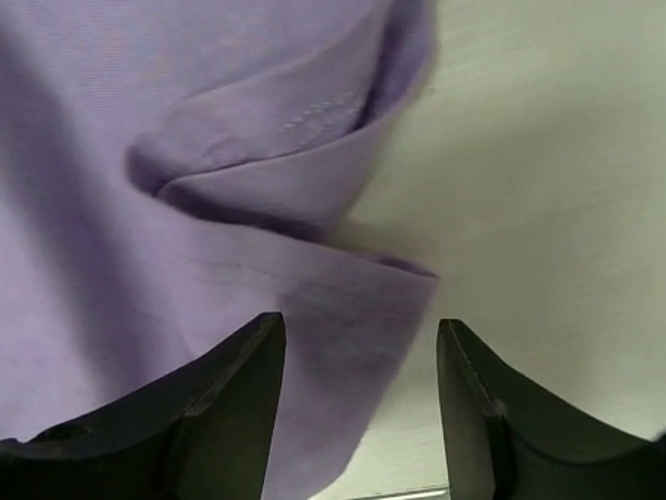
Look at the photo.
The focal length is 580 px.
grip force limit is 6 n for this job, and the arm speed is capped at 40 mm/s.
Operator: Tell me how far into the scene pixel column 120, row 281 sits, measured from the camera.
Robot: 177mm
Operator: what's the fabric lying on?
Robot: the purple fabric is lying on a pale, flat surface.
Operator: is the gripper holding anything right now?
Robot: no, nothing between the fingers
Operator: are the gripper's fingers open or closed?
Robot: they're open
Operator: How far is the t-shirt @ column 86, row 126 from me, looking through this camera?
Robot: 150mm
Operator: I'm checking: pixel column 368, row 288 further than 400mm from the camera? (Y/N)
Robot: N
Operator: What's the spatial distance between pixel column 551, row 30 and pixel column 451, row 298?
Robot: 76mm
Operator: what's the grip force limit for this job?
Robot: the grip force limit is 6 n.
